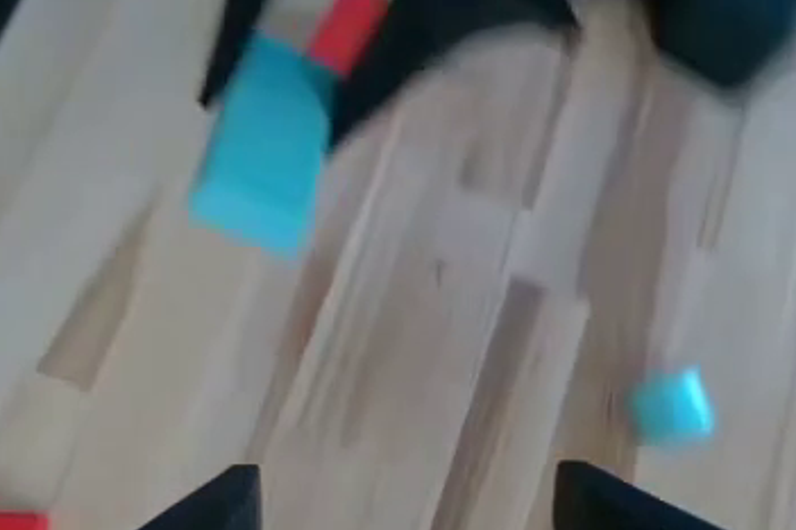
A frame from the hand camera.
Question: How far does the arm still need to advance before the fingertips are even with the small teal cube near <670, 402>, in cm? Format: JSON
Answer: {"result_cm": 23.7}

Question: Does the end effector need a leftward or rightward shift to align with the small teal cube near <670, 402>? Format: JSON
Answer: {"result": "right"}

